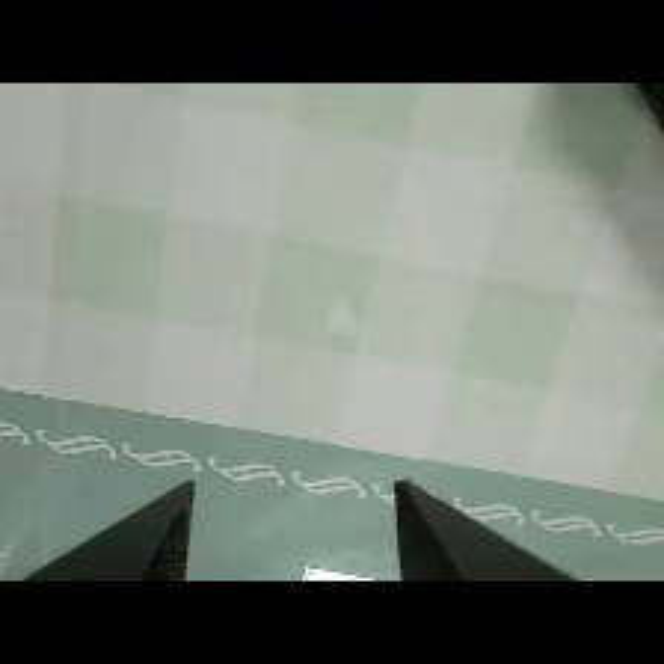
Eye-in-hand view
Question: What is the distance between pixel (120,434) and pixel (452,167), measured point to point in inches? No need to be exact. Leave out the unit.
Answer: 7

Question: Camera-to-pixel (131,419) range in inches? No need to be exact. Leave out the unit.
Answer: 11

Question: Distance of pixel (452,167) from the lens in inches? No need to be exact. Leave out the unit.
Answer: 10

